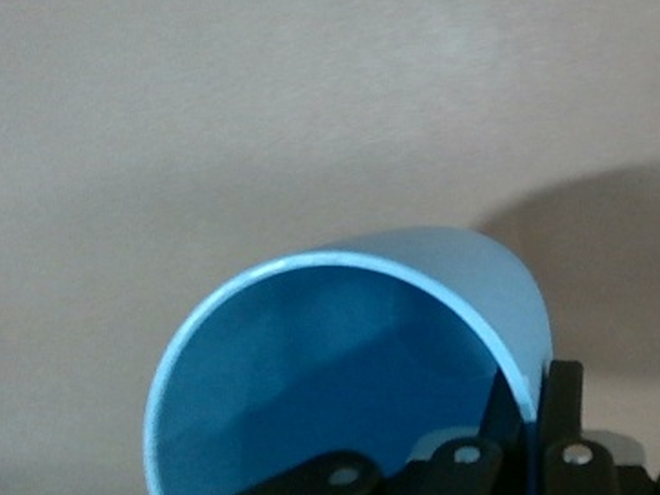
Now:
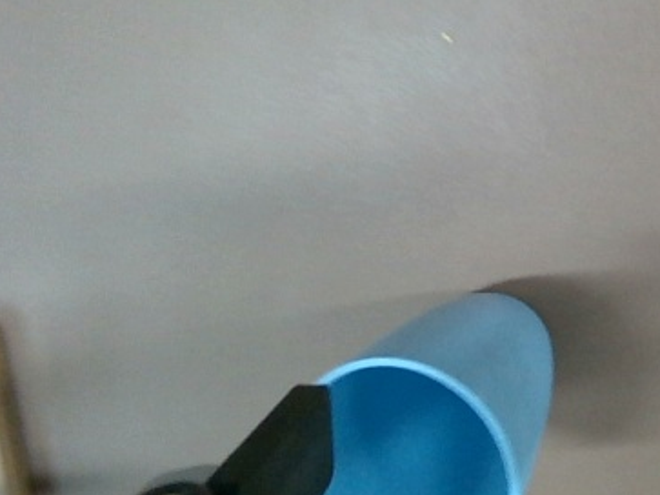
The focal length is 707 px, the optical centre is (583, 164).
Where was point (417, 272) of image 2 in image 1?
[344, 216]
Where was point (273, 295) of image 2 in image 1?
[175, 252]
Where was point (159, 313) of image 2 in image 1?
[40, 279]
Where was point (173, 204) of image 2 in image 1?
[49, 144]
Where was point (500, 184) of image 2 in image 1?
[441, 102]
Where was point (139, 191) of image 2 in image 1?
[6, 130]
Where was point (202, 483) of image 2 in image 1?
on the gripper
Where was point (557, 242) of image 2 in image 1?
[513, 172]
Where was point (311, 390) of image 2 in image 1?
on the gripper
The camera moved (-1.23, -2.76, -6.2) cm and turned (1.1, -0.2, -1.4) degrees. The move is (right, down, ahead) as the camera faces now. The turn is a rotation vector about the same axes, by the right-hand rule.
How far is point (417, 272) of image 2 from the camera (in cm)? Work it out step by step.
Same point in image 1: (344, 216)
Lens distortion: small
With the camera's turn undone = (344, 216) rotated by (-1.1, 0.2, 1.4) degrees = (345, 224)
Parallax in x = 345 - 417 = -72 px
Pixels from centre = 345 - 583 = -238 px
Depth = (focal length * move right - pixels from centre * move ahead) / parallax = (707 * (-1.23) - (-238) * (-6.2)) / (-72) = (-869.61 - 1475.6) / (-72) = -2345.21 / (-72) = 32.6 cm
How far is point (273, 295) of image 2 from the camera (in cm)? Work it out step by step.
Same point in image 1: (175, 252)
Lens distortion: small
With the camera's turn undone = (175, 252) rotated by (-1.1, 0.2, 1.4) degrees = (175, 256)
Parallax in x = 175 - 273 = -98 px
Pixels from centre = 175 - 583 = -408 px
Depth = (focal length * move right - pixels from centre * move ahead) / parallax = (707 * (-1.23) - (-408) * (-6.2)) / (-98) = (-869.61 - 2529.6) / (-98) = -3399.21 / (-98) = 34.7 cm
